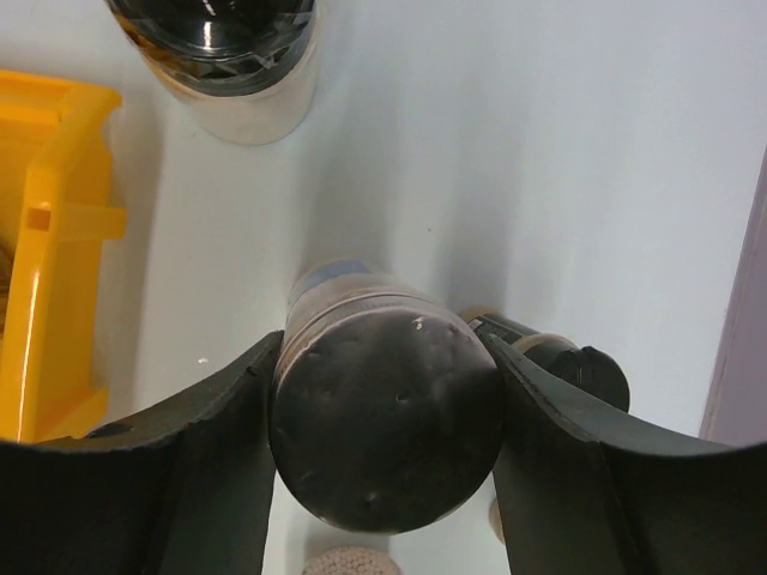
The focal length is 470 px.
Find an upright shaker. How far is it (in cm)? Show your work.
Location: (384, 431)
Edge pixels: (274, 379), (501, 424)
Size in pixels = √((501 − 274)² + (424 − 379)²) = 231 px
Actual size ≈ 5.4 cm
Distance from the camera = focal length × actual size ÷ size in pixels = 470 × 5.4 ÷ 231 = 11.0 cm
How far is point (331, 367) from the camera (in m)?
0.103
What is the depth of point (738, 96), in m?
0.285
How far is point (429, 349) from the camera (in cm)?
10.6
